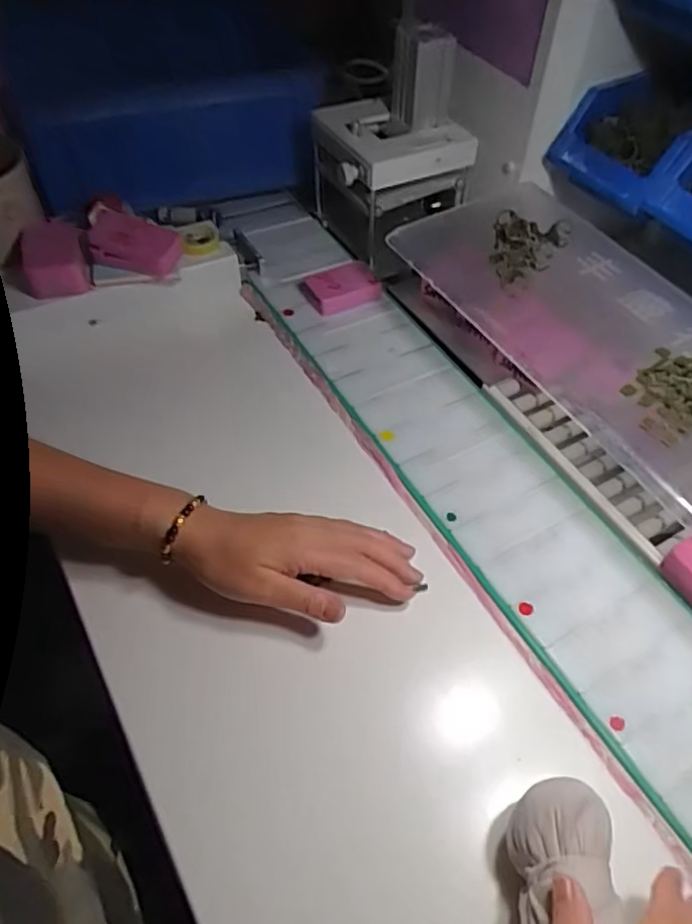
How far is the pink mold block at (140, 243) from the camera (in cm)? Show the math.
Endpoints: (86, 232), (181, 257)
Physical span ≈ 9.2 cm
Span in pixels = √((181 - 86)² + (257 - 232)²) = 98 px
Focal length ≈ 620 px
Depth = focal length × physical span / span in pixels = 620 × 9.2 / 98 = 58.2 cm
